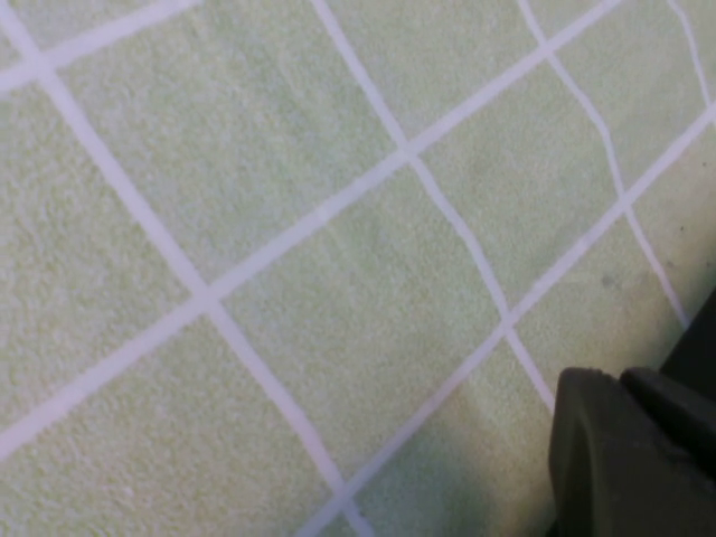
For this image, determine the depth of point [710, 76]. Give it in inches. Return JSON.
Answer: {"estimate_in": 6.9}
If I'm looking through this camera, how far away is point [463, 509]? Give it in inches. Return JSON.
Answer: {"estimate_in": 4.8}
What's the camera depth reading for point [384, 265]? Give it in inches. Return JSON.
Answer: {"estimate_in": 4.6}
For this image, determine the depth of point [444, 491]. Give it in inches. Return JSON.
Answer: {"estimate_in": 4.7}
